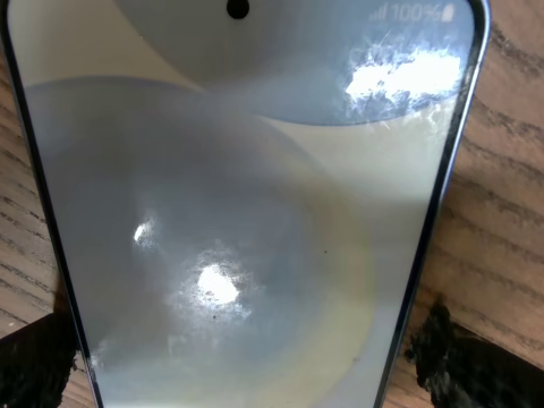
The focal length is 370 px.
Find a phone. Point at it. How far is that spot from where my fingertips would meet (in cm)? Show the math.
Where the fingertips would meet: at (248, 334), depth ≈ 9.5 cm
Phone: at (243, 126), depth ≈ 7.1 cm
Ahead = object depth - fingertip depth = 7.1 - 9.5 = -2.4 cm
Right of the fingertips ≈ -0.1 cm
Down from the fingertips ≈ -4.9 cm
Straight-line distance = √(ahead² + right² + down²) = √((-2.4)² + (-0.1)² + (-4.9)²) = 5.5 cm
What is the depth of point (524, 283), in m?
0.088
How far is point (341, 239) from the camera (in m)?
0.083
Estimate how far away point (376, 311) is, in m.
0.091
